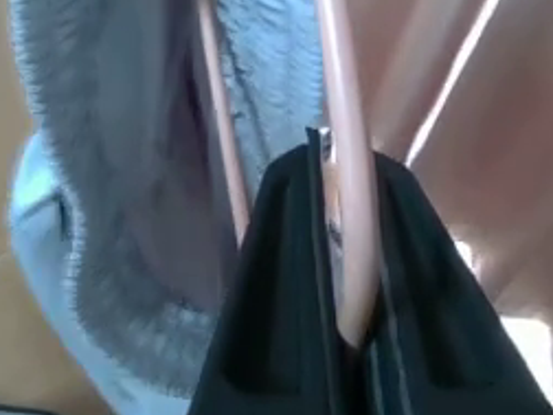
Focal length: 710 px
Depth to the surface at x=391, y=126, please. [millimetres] From where the picture was taken, the surface at x=391, y=126 is about 1061 millimeters away.
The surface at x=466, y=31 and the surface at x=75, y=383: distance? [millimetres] Taking depth into account, the surface at x=466, y=31 and the surface at x=75, y=383 are 706 millimeters apart.
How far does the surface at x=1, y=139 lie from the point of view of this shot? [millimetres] In camera coordinates, the surface at x=1, y=139 has a depth of 1177 millimeters.
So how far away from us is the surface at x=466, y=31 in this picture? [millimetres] Along the camera's viewing axis, the surface at x=466, y=31 is 825 millimeters out.
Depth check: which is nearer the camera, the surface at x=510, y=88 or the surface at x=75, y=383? Between the surface at x=510, y=88 and the surface at x=75, y=383, the one more in the foreground is the surface at x=510, y=88.
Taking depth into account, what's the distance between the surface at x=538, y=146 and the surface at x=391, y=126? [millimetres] The vector from the surface at x=538, y=146 to the surface at x=391, y=126 has a length of 264 millimeters.
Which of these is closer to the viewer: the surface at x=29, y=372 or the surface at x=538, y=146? Of the surface at x=29, y=372 and the surface at x=538, y=146, nearest the camera position is the surface at x=538, y=146.
